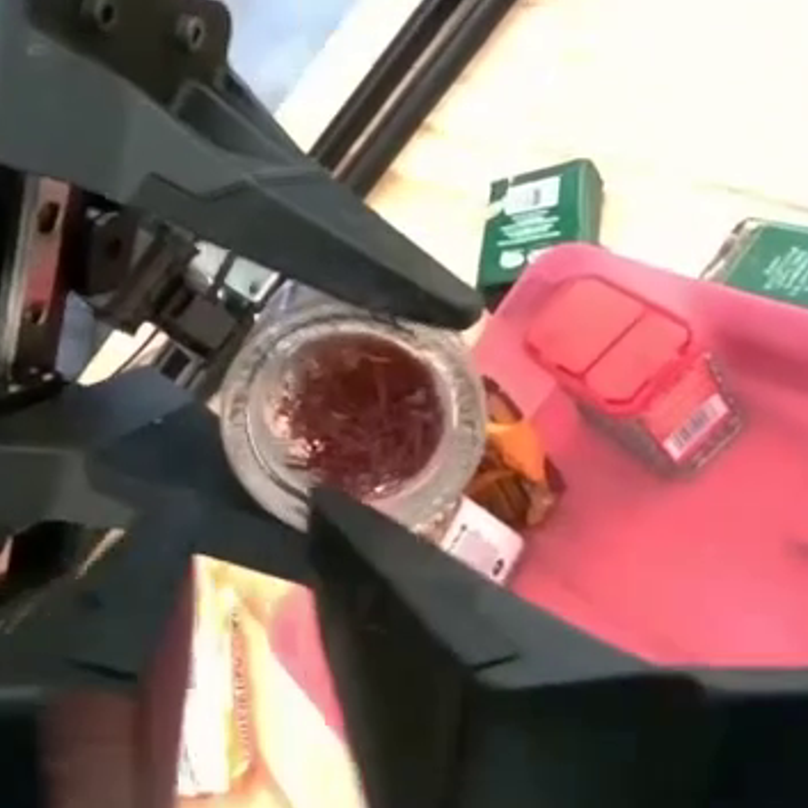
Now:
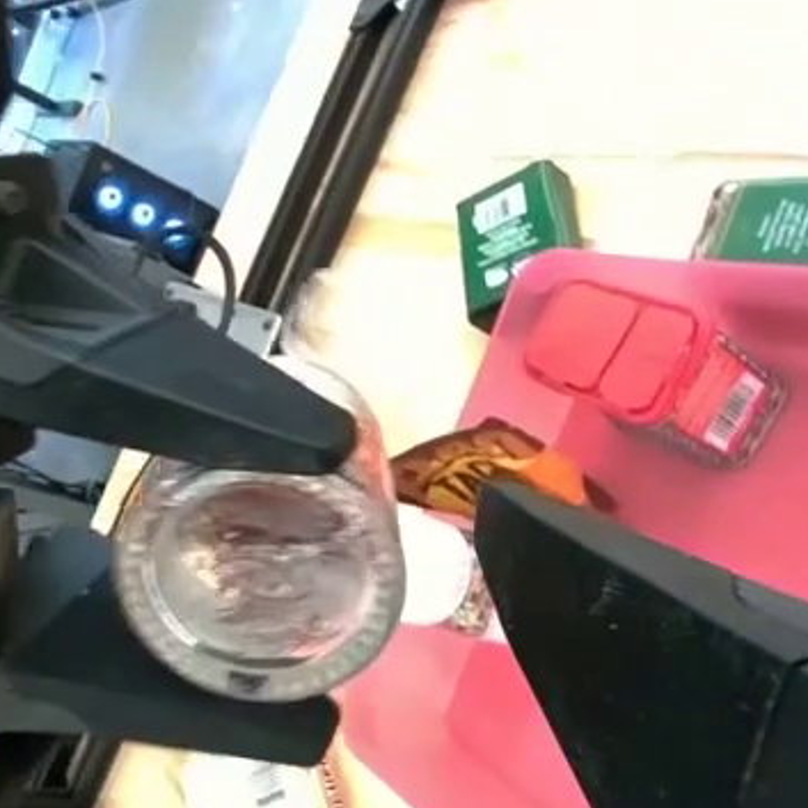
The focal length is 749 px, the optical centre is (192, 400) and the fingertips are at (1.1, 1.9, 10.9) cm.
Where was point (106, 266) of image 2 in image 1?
[262, 120]
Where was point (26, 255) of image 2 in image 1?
[191, 95]
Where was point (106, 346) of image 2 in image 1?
[272, 182]
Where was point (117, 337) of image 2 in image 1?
[279, 178]
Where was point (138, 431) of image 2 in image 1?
[294, 259]
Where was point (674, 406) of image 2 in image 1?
[648, 405]
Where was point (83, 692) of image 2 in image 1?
[158, 494]
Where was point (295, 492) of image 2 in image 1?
[398, 354]
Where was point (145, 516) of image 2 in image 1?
[250, 357]
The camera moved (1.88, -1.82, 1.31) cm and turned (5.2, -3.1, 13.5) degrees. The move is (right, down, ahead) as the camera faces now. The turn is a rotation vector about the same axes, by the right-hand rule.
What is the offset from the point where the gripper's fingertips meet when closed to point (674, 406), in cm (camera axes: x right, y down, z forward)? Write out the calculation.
In image 1: (648, 405)
Lens distortion: small
With the camera's turn undone = (648, 405) rotated by (-5.2, 3.1, -13.5) degrees = (700, 359)
Parallax in y = 359 − 406 = -47 px
Pixels from centre = 359 − 400 = -41 px
Depth = (focal length × move down − pixels from centre × move ahead) / parallax = (749 × (-1.82) − (-41) × 1.31) / (-47) = (-1363.18 − (-53.71)) / (-47) = -1309.47 / (-47) = 27.9 cm
Right of the camera ≈ 18.2 cm
Down from the camera ≈ 0.2 cm
From the fingertips = (right, down, depth) − fingertips = (18.2, 0.2, 27.9) − (1.1, 1.9, 10.9) = (17.1, -1.7, 17.0) cm
Between the fingers? no
